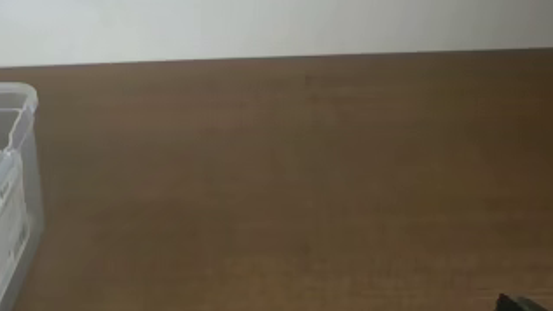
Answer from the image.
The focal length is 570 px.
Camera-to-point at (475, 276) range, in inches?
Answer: 14.1 inches
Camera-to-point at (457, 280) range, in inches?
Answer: 14.0 inches
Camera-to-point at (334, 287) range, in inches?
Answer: 13.5 inches
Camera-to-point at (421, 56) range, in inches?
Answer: 25.3 inches
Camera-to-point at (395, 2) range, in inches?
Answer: 24.4 inches
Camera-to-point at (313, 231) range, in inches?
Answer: 15.1 inches
